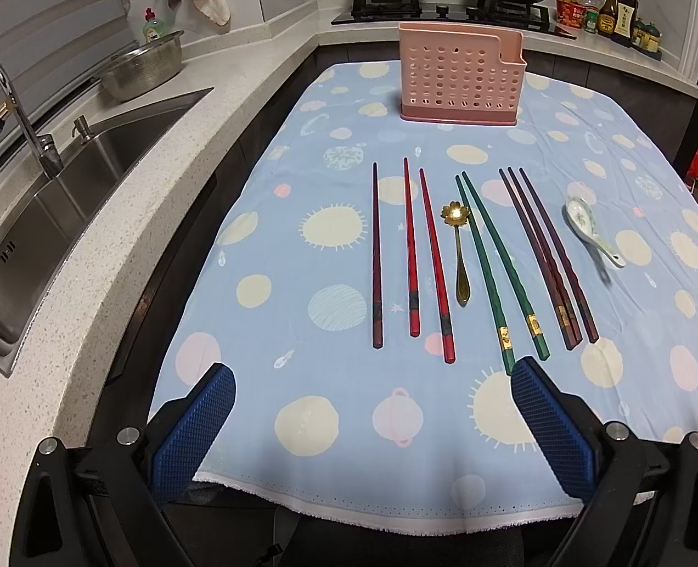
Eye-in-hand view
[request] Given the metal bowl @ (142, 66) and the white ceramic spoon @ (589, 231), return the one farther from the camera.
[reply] The metal bowl.
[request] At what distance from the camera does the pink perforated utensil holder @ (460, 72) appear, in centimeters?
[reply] Roughly 37.8 centimetres.
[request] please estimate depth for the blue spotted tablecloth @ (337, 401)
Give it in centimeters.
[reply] Roughly 23.3 centimetres.
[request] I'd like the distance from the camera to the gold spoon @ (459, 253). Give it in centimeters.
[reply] Roughly 29.9 centimetres.
